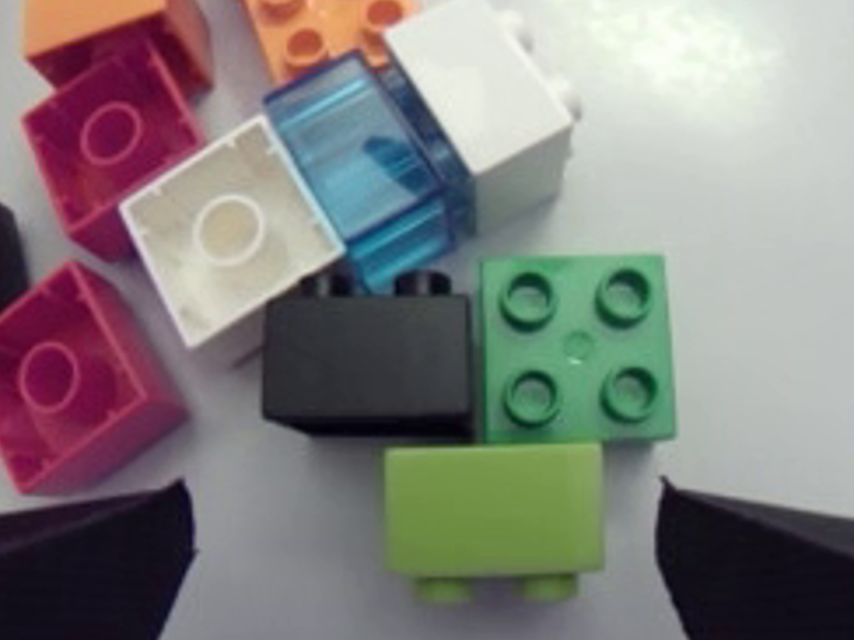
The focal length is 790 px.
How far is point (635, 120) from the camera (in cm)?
15.7
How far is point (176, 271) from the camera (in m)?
0.135
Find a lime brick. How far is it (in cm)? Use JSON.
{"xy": [498, 515], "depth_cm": 11.1}
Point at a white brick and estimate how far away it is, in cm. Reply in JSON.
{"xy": [232, 232], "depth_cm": 13.6}
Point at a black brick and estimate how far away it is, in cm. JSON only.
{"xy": [369, 361], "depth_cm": 11.8}
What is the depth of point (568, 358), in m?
0.127
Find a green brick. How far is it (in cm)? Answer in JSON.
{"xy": [568, 344], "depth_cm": 12.7}
